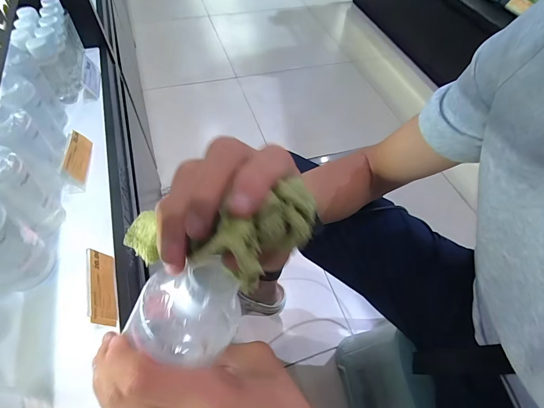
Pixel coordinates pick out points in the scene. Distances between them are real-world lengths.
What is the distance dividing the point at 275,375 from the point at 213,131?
127.9 centimetres

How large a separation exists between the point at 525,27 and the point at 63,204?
53.9cm

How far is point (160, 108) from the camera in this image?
4.347 ft

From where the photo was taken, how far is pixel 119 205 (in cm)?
46.0

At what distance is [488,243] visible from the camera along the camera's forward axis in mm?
301

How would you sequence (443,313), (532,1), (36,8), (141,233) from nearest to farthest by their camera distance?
1. (141,233)
2. (443,313)
3. (36,8)
4. (532,1)

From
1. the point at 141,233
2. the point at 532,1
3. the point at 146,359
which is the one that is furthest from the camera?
the point at 532,1

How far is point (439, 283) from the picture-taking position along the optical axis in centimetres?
46.9

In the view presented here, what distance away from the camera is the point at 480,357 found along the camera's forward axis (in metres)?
0.385

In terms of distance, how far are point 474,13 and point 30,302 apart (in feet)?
5.355

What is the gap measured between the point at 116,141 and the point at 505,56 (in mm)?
551

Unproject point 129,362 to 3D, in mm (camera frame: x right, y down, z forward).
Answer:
(-76, 85, 169)

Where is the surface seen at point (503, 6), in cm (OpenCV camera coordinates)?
(81.7, -69.6, 111.3)

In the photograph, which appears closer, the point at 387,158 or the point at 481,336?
the point at 387,158

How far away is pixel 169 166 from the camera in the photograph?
1.313m

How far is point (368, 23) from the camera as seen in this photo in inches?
80.50

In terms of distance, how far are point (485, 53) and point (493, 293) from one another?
8.84 inches

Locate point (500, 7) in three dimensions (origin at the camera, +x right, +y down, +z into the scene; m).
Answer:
(0.815, -0.700, 1.124)

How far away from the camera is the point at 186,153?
4.470ft

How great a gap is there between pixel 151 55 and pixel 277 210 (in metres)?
1.879

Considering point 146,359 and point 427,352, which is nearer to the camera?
point 146,359

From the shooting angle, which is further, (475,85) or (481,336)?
(481,336)

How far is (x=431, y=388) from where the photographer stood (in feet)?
1.559
